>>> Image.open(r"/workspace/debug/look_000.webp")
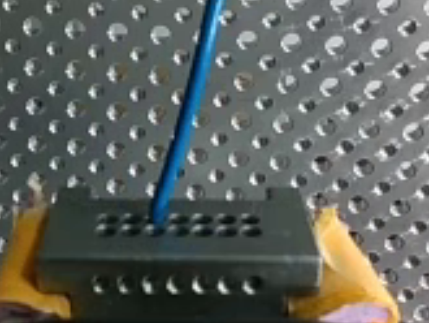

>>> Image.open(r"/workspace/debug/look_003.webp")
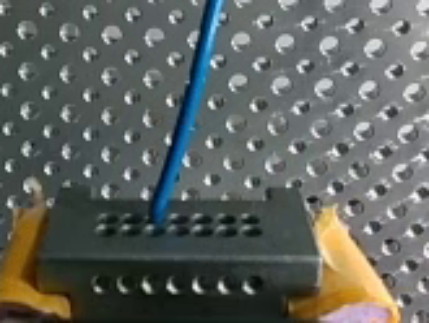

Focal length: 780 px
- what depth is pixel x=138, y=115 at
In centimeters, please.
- 37.2 cm
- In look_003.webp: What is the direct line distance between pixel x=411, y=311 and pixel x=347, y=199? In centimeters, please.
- 7.3 cm
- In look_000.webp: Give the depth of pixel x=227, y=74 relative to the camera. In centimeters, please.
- 36.3 cm
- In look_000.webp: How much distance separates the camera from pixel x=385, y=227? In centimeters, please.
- 39.6 cm
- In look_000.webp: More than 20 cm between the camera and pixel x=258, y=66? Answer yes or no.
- yes
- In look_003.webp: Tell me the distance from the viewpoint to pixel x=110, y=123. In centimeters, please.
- 37.4 cm
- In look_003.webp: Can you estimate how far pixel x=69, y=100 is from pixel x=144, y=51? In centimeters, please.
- 4.4 cm
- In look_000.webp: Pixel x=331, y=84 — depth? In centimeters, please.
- 36.8 cm
